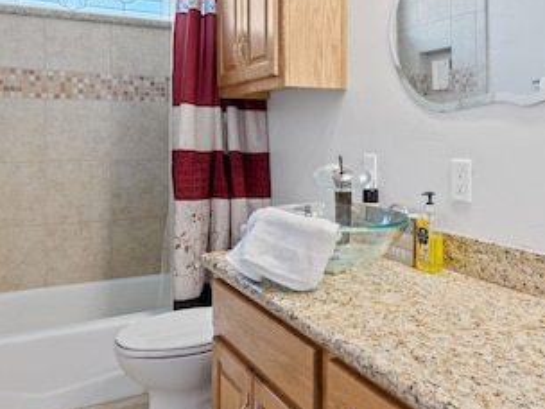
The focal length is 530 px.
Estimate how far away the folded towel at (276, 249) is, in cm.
121.9
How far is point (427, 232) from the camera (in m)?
1.447
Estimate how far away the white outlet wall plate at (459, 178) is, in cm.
144.3
